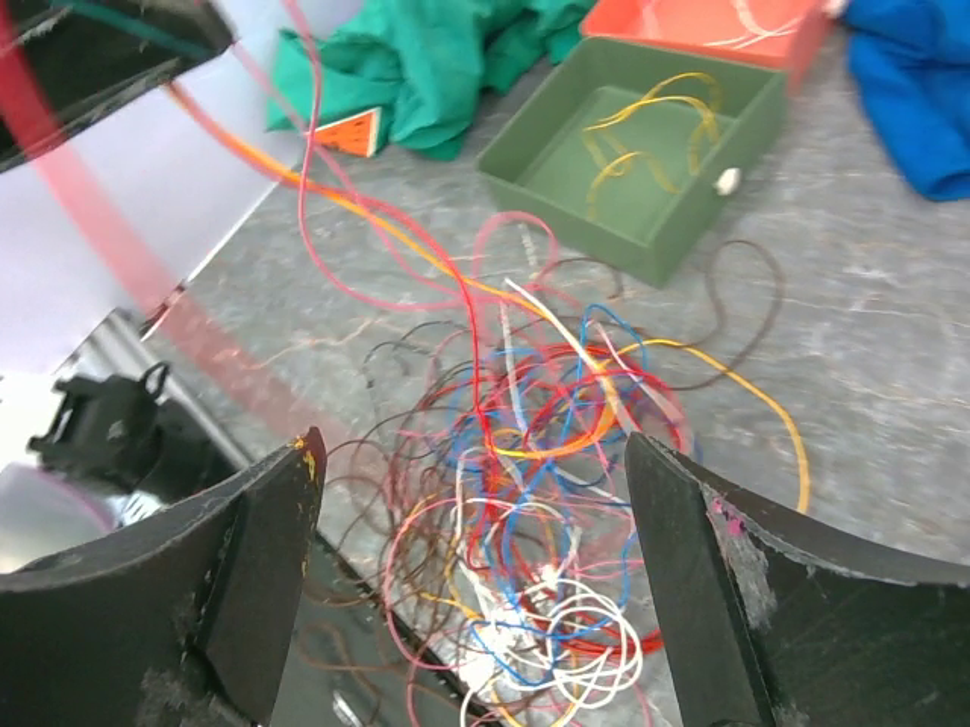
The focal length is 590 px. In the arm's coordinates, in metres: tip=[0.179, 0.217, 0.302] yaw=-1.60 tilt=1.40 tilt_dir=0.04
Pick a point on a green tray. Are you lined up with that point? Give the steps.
Green tray: pixel (652, 241)
Where the gripper would land if it went straight down: (642, 603)
Offset right in the image ≈ 0.049 m
Offset up in the image ≈ 0.235 m
Image right, in the arm's axes = (cos(yaw), sin(yaw)) = (cos(-1.60), sin(-1.60)) = (-0.029, -1.000)
Image up, in the arm's axes = (-sin(yaw), cos(yaw)) = (1.000, -0.029)
Move = offset right * image right + offset up * image up = 0.049 * (-0.029, -1.000) + 0.235 * (1.000, -0.029) = (0.234, -0.056) m
New position = tip + move = (0.179, 0.217) + (0.234, -0.056) = (0.413, 0.161) m
Distance to move = sqrt(0.234^2 + (-0.056)^2) = 0.241 m
Lined up (within 0.02 m)? 0.241 >= 0.02, so no
